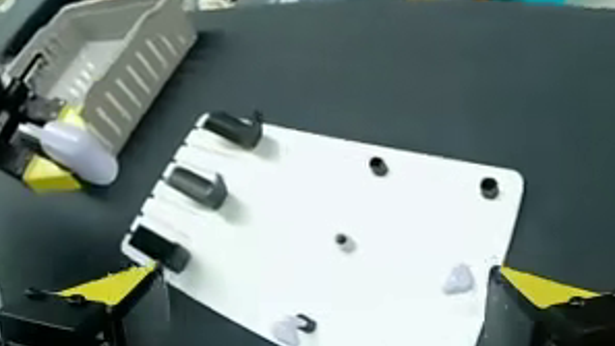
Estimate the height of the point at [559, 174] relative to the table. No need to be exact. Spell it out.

zero centimetres

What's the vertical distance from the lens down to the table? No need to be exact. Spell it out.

twenty-six centimetres

